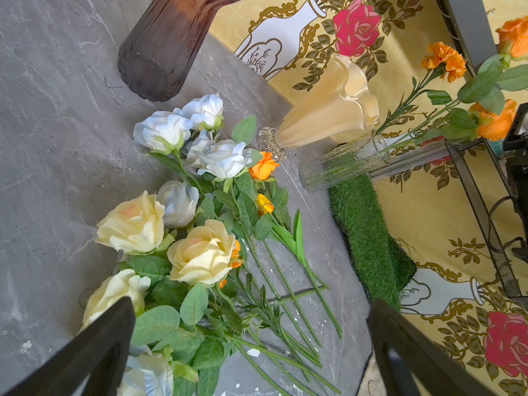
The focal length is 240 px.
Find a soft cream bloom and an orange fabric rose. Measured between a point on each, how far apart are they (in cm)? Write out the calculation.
Soft cream bloom: pixel (132, 227), depth ≈ 23.7 cm
Orange fabric rose: pixel (444, 53), depth ≈ 41.9 cm
Difference across the image ≈ 52.2 cm
Depth difference = 41.9 - 23.7 = 18.2 cm
Straight-line distance = sqrt(difference across the image^2 + depth difference^2) = sqrt(52.2^2 + 18.2^2) = 55.3 cm
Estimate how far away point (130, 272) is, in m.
0.246
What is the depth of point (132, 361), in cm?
23.1
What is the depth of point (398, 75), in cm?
65.8
